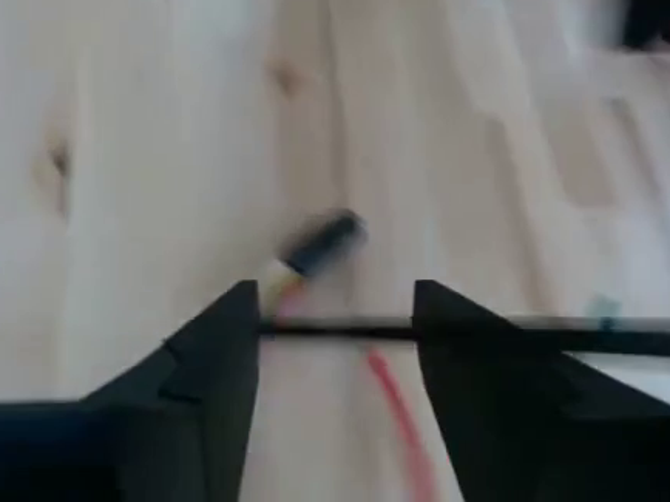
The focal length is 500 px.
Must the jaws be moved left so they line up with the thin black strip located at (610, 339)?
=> no
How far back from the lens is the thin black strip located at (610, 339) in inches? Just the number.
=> 10.3
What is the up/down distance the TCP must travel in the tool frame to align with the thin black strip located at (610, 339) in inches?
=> down 3.7
